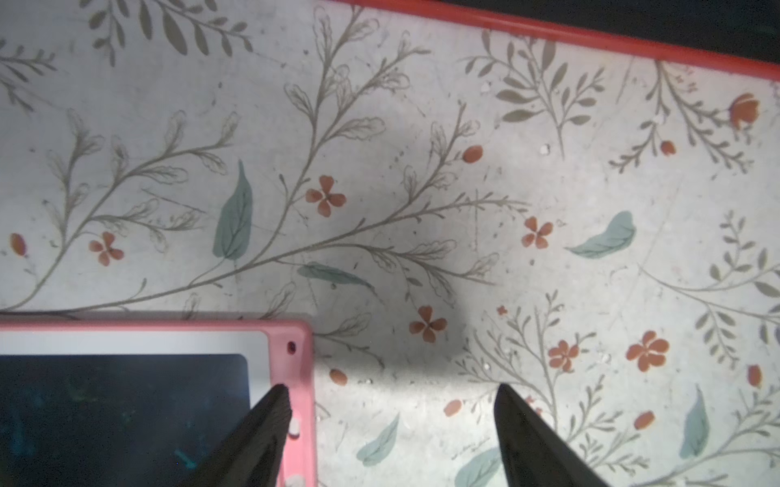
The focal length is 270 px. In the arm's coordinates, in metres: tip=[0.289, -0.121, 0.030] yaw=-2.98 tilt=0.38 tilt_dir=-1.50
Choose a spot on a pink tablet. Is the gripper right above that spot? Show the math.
Pink tablet: pixel (301, 367)
Going straight down, the gripper lands at: (388, 372)
Error right in the image: about -0.034 m
Error up in the image: about 0.004 m
Image right, in the arm's axes = (cos(yaw), sin(yaw)) = (cos(-2.98), sin(-2.98)) = (-0.987, -0.161)
Image up, in the arm's axes = (-sin(yaw), cos(yaw)) = (0.161, -0.987)
Move = error right * image right + error up * image up = -0.034 * (-0.987, -0.161) + 0.004 * (0.161, -0.987) = (0.034, 0.002) m
Goal = tip + move = (0.289, -0.121) + (0.034, 0.002) = (0.323, -0.119) m
Distance to move = sqrt(0.034^2 + 0.002^2) = 0.034 m
Lined up (within 0.02 m)? 0.034 >= 0.02, so no
